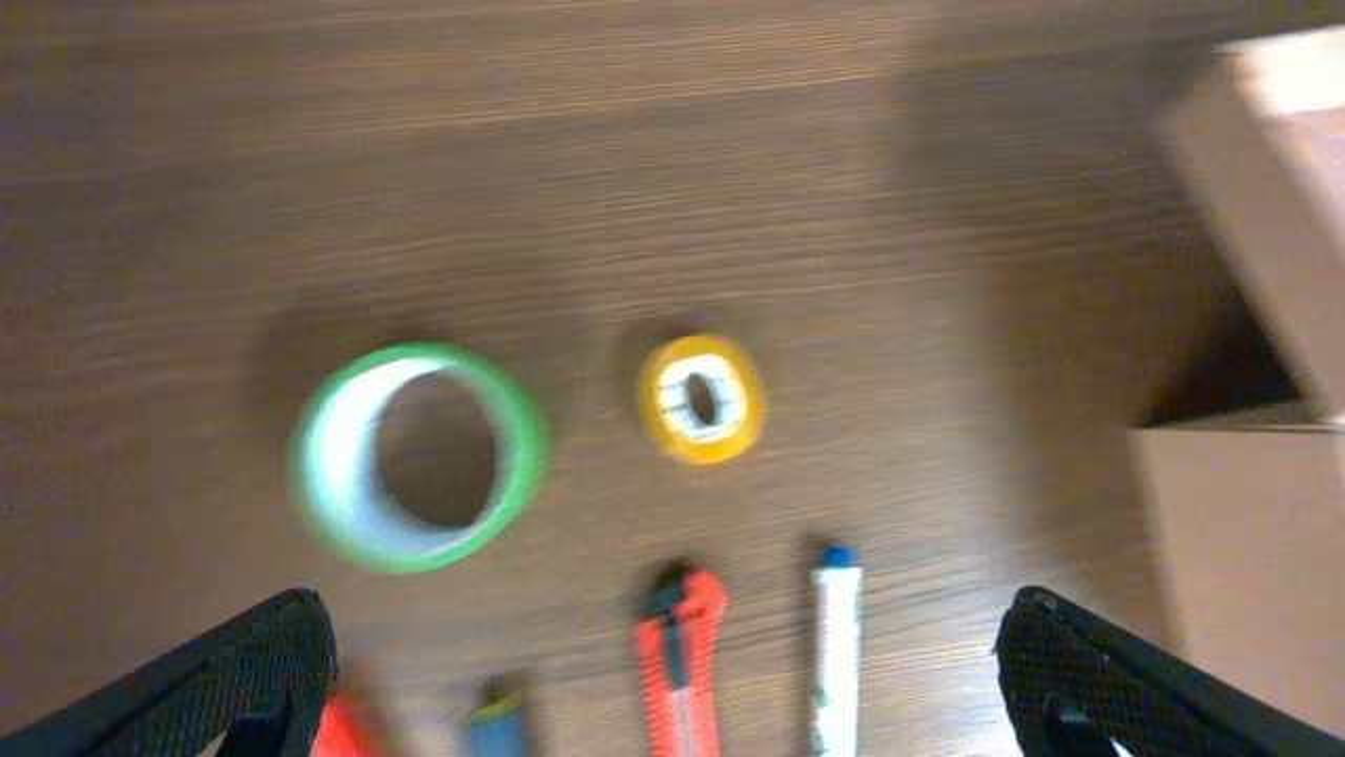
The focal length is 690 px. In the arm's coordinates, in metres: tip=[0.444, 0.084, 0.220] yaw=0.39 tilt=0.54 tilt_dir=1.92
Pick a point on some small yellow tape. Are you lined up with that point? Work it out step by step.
Small yellow tape: pixel (702, 440)
Spot straight below the gripper: (660, 490)
Error right in the image ≈ 0.018 m
Error up in the image ≈ 0.024 m
Image right, in the arm's axes = (cos(yaw), sin(yaw)) = (cos(0.39), sin(0.39)) = (0.925, 0.380)
Image up, in the arm's axes = (-sin(yaw), cos(yaw)) = (-0.380, 0.925)
Move = error right × image right + error up × image up = 0.018 × (0.925, 0.380) + 0.024 × (-0.380, 0.925) = (0.008, 0.029) m
Target = tip + move = (0.444, 0.084) + (0.008, 0.029) = (0.452, 0.113) m
Distance to move = √(0.008² + 0.029²) = 0.030 m
Lined up (within 0.02 m)? 0.030 ≥ 0.02, so no
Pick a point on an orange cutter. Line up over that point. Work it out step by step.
Orange cutter: pixel (679, 629)
Spot straight below the gripper: (660, 490)
Error right in the image ≈ 0.009 m
Error up in the image ≈ -0.061 m
Image right, in the arm's axes = (cos(yaw), sin(yaw)) = (cos(0.39), sin(0.39)) = (0.925, 0.380)
Image up, in the arm's axes = (-sin(yaw), cos(yaw)) = (-0.380, 0.925)
Move = error right × image right + error up × image up = 0.009 × (0.925, 0.380) + (-0.061) × (-0.380, 0.925) = (0.032, -0.053) m
Target = tip + move = (0.444, 0.084) + (0.032, -0.053) = (0.476, 0.031) m
Distance to move = √(0.032² + (-0.053)²) = 0.062 m
Lined up before moving (within 0.02 m)? 0.062 ≥ 0.02, so no
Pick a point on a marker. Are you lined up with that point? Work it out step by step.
Marker: pixel (837, 577)
Spot straight below the gripper: (660, 490)
Error right in the image ≈ 0.081 m
Error up in the image ≈ -0.038 m
Image right, in the arm's axes = (cos(yaw), sin(yaw)) = (cos(0.39), sin(0.39)) = (0.925, 0.380)
Image up, in the arm's axes = (-sin(yaw), cos(yaw)) = (-0.380, 0.925)
Move = error right × image right + error up × image up = 0.081 × (0.925, 0.380) + (-0.038) × (-0.380, 0.925) = (0.089, -0.004) m
Target = tip + move = (0.444, 0.084) + (0.089, -0.004) = (0.533, 0.080) m
Distance to move = √(0.089² + (-0.004)²) = 0.089 m
Lined up (within 0.02 m)? 0.089 ≥ 0.02, so no
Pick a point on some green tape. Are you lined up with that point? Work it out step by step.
Green tape: pixel (370, 528)
Spot straight below the gripper: (660, 490)
Error right in the image ≈ -0.121 m
Error up in the image ≈ -0.014 m
Image right, in the arm's axes = (cos(yaw), sin(yaw)) = (cos(0.39), sin(0.39)) = (0.925, 0.380)
Image up, in the arm's axes = (-sin(yaw), cos(yaw)) = (-0.380, 0.925)
Move = error right × image right + error up × image up = -0.121 × (0.925, 0.380) + (-0.014) × (-0.380, 0.925) = (-0.107, -0.059) m
Target = tip + move = (0.444, 0.084) + (-0.107, -0.059) = (0.337, 0.025) m
Distance to move = √((-0.107)² + (-0.059)²) = 0.122 m
Lined up (within 0.02 m)? 0.122 ≥ 0.02, so no
